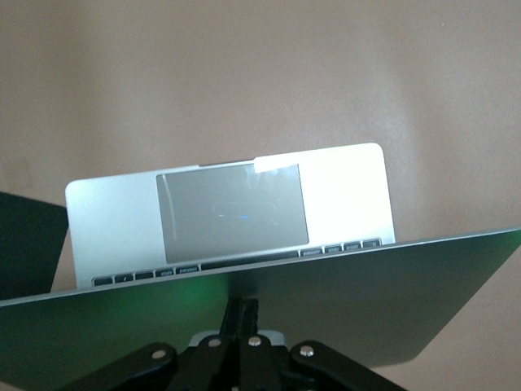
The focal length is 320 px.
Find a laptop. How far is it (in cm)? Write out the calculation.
Location: (196, 219)
Edge pixels: (71, 235), (388, 195)
Apparent size = √((388 - 71)² + (235 - 195)²) = 320 px
Physical size ≈ 30.3 cm
Depth = focal length × physical size / apparent size = 320 × 30.3 / 320 = 30.3 cm
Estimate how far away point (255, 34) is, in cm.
31.4
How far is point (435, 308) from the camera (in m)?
0.195
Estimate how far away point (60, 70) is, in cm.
30.3
